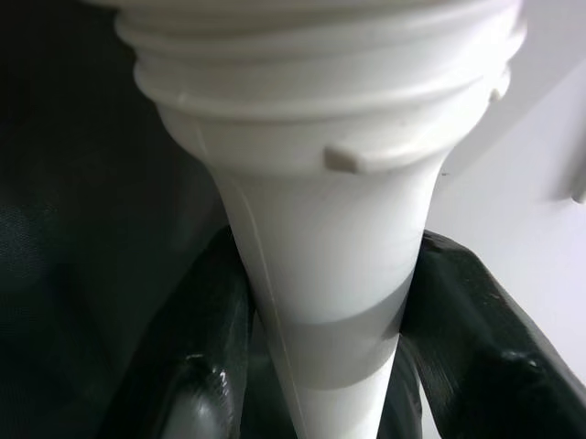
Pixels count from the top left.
Give me the range from the camera to the spot at pixel column 450, row 298. [cm] No need to be exact.
about 6 cm
Give me the range from the camera to the spot at pixel column 383, row 390. [cm] No need to be exact.
about 10 cm
Give me the range from the camera to the spot at pixel column 342, row 347. [cm] No need to be exact.
about 8 cm
Give me the range from the camera to the spot at pixel column 345, row 326. [cm] No need to be exact.
about 7 cm
Give me the range from the camera to the spot at pixel column 449, row 304. [cm] No need to be exact.
about 6 cm
Give me the range from the camera to the spot at pixel column 374, row 273. [cm] No need to be exact.
about 6 cm
From where this photo was taken, how far away is the spot at pixel column 248, row 217 in cm? No need to be exact.
about 6 cm
I'd like to know the distance between the spot at pixel column 383, row 390 and the spot at pixel column 449, row 304. [cm] No need to be exact.
about 5 cm
